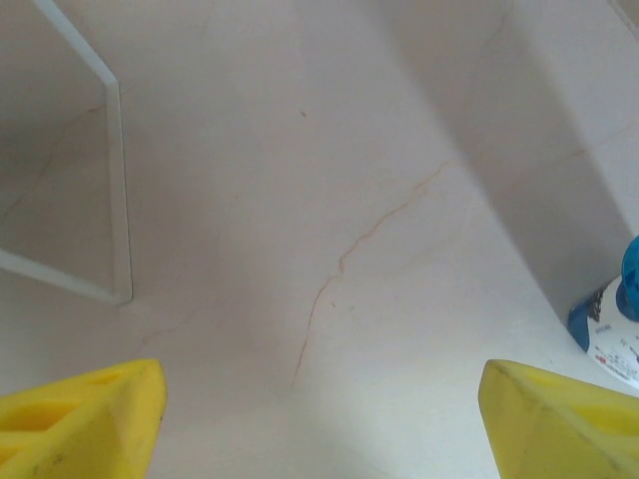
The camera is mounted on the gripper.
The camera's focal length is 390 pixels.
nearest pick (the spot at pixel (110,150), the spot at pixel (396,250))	The spot at pixel (396,250).
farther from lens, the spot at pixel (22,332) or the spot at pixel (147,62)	The spot at pixel (147,62).
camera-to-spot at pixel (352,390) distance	0.236 meters.
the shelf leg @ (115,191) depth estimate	0.303 meters.
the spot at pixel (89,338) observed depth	0.264 meters.
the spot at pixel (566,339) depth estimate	0.235 meters.
